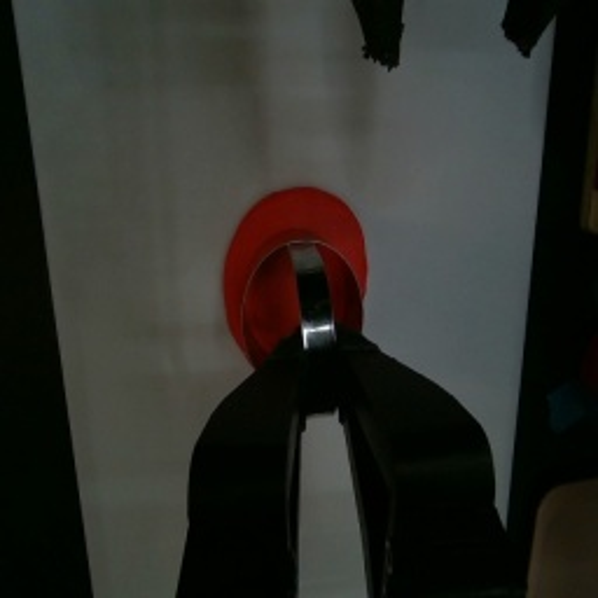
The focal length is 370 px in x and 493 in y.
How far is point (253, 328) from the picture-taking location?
21.6cm

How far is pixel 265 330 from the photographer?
0.219 meters

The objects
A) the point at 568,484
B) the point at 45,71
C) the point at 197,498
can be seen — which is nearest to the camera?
the point at 197,498

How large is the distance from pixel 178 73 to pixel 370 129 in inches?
4.44

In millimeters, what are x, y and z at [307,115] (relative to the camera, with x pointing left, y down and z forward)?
(-6, -81, 213)

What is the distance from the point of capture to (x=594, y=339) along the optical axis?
24.0 cm

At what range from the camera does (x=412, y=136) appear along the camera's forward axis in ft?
0.721

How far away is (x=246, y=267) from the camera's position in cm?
20.9

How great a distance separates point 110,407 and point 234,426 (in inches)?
7.24

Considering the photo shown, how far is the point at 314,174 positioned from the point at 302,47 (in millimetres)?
53

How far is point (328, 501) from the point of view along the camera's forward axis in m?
0.250

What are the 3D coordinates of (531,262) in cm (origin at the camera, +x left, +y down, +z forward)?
(-15.3, -1.8, 23.7)

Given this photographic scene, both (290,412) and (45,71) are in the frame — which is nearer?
(290,412)

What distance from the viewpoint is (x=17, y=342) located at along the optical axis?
0.218 m

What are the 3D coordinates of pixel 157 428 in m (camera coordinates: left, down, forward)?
(0.089, 0.062, 0.233)

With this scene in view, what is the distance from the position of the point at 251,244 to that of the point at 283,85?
7.1 centimetres

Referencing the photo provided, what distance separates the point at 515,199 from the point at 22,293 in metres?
0.305

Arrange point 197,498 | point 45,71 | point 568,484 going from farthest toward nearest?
point 568,484
point 45,71
point 197,498

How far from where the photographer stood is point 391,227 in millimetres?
227

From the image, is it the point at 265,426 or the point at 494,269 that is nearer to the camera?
the point at 265,426

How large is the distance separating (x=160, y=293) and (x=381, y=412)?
17.4cm

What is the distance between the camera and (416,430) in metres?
0.075

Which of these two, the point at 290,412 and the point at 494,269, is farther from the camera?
the point at 494,269
